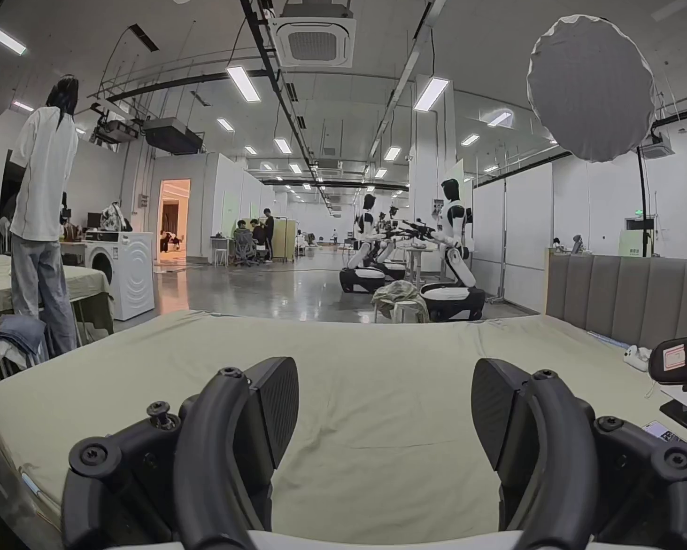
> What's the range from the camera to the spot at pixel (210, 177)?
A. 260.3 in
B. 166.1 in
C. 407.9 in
A. 260.3 in
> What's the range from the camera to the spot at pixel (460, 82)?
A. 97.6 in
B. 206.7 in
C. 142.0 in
B. 206.7 in
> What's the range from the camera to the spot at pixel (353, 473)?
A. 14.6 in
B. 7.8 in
A. 14.6 in
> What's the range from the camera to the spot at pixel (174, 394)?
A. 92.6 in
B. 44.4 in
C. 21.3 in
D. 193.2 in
C. 21.3 in
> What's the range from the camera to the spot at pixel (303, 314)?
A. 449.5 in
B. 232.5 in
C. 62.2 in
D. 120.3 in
D. 120.3 in
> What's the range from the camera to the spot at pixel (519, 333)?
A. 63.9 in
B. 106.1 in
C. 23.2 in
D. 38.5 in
D. 38.5 in
